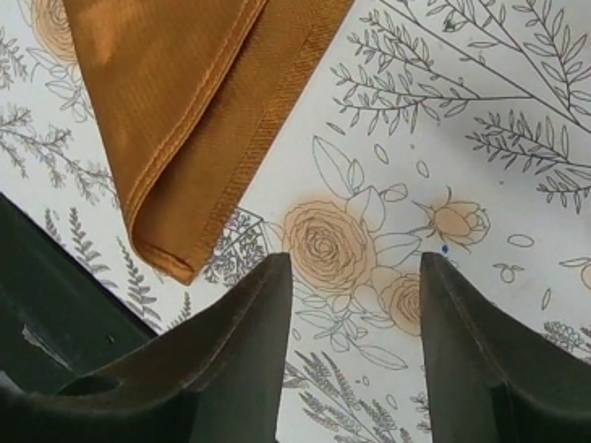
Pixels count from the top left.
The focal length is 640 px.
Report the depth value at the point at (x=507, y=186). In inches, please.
7.7 in
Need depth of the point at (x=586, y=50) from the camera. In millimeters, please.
169 mm
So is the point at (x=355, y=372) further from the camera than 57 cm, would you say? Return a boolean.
false
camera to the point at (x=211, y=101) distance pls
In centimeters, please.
24.0 cm
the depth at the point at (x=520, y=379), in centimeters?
7.4 cm
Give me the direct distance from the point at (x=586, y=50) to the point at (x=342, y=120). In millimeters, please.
84 mm
